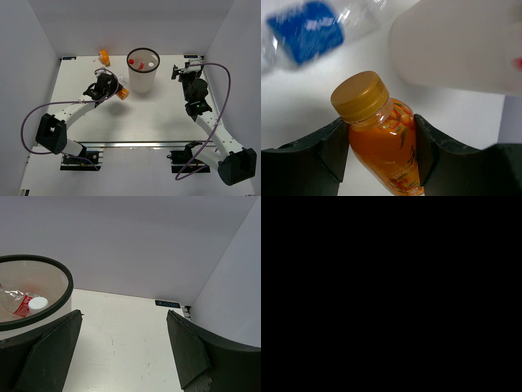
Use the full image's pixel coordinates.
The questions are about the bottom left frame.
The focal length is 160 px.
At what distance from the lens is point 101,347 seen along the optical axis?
483 mm

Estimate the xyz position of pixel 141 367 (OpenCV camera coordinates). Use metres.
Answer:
(0.031, 0.204, 0.458)

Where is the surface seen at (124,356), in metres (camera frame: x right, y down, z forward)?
(-0.019, 0.177, 0.473)

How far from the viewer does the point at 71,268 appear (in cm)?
58.7

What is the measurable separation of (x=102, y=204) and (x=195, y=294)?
0.489 m

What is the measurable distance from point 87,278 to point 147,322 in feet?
0.926

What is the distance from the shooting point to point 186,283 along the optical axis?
2.093 feet

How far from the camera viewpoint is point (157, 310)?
25.35 inches

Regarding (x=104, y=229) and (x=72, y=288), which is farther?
(x=104, y=229)

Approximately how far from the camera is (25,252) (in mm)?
546

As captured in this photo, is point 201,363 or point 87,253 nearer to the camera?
point 201,363

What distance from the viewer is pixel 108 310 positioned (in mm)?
599

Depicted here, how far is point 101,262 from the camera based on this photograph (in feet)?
1.881

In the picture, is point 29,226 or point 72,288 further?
point 29,226

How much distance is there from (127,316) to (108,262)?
0.680 feet

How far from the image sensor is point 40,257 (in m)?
0.347

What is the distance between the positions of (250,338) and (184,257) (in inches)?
12.32
